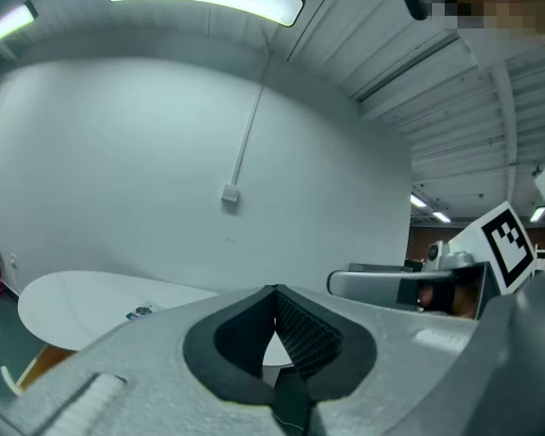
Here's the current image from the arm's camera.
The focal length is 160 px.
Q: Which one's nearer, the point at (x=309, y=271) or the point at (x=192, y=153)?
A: the point at (x=192, y=153)
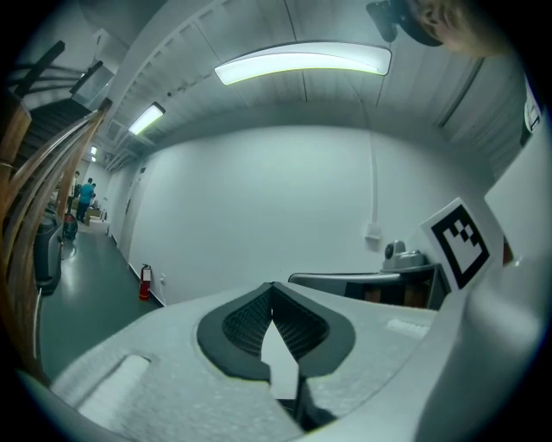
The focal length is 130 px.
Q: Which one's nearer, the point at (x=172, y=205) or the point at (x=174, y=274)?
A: the point at (x=174, y=274)
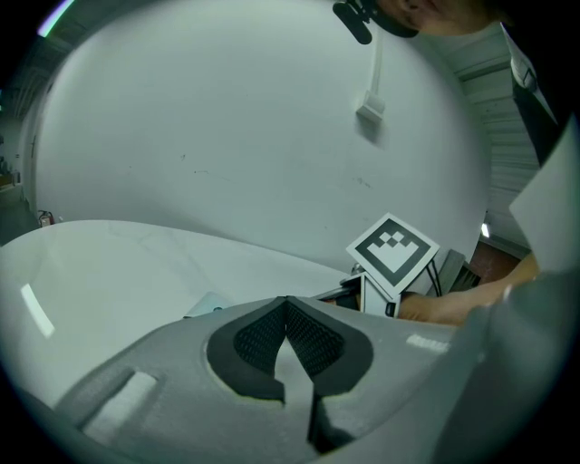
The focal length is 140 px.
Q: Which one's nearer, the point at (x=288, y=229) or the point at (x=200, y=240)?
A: the point at (x=200, y=240)
